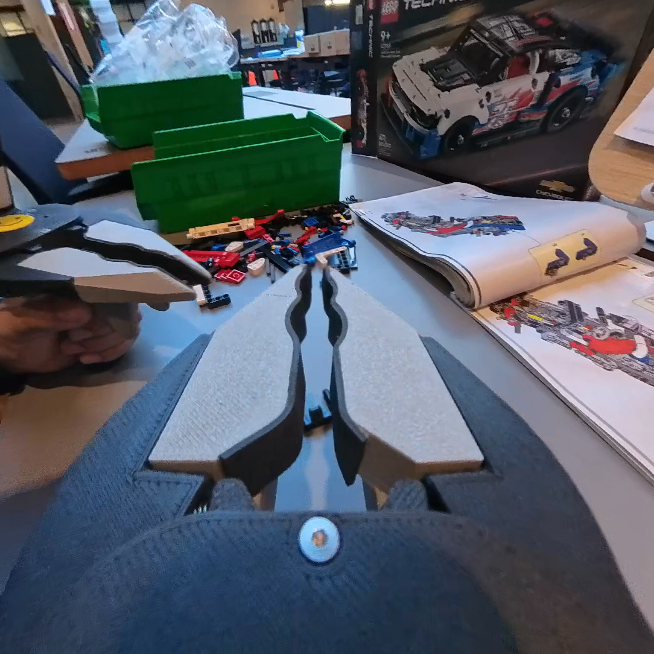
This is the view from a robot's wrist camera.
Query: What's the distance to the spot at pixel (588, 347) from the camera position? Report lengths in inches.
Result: 10.3in
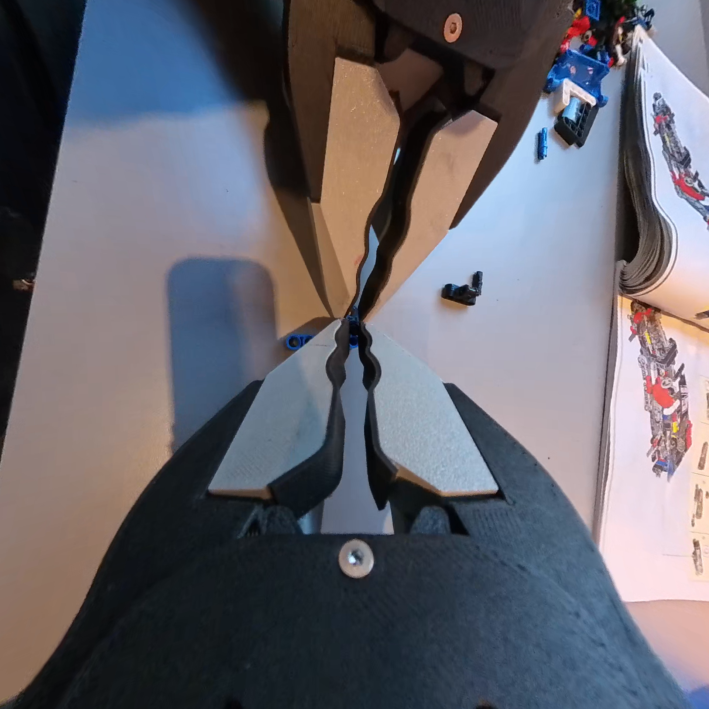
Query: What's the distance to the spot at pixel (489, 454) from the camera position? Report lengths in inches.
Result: 2.9in
